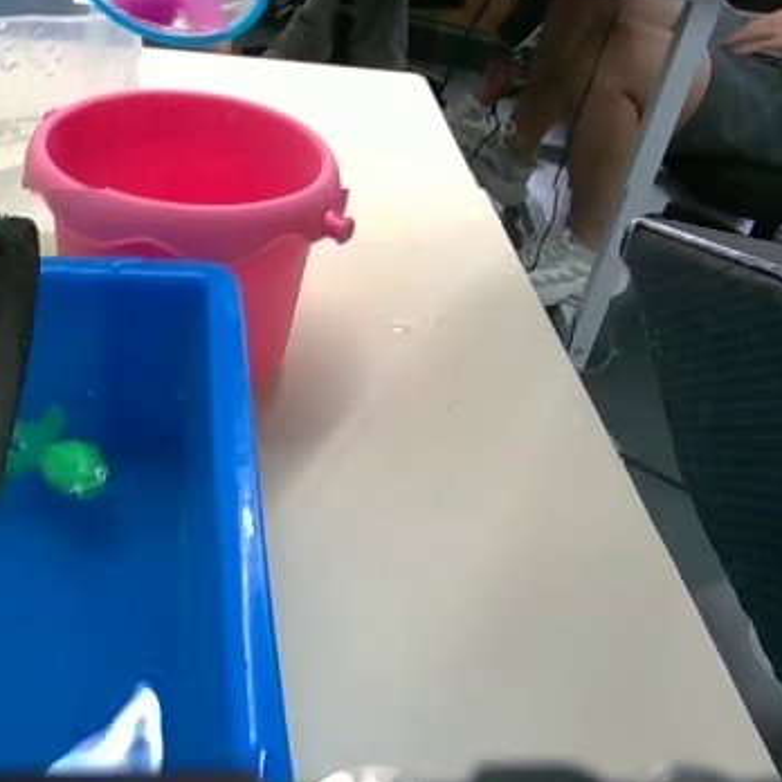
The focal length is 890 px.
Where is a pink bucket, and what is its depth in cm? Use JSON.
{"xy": [147, 174], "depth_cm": 38.1}
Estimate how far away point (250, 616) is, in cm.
18.6
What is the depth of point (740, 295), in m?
0.077
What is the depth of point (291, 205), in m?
0.308
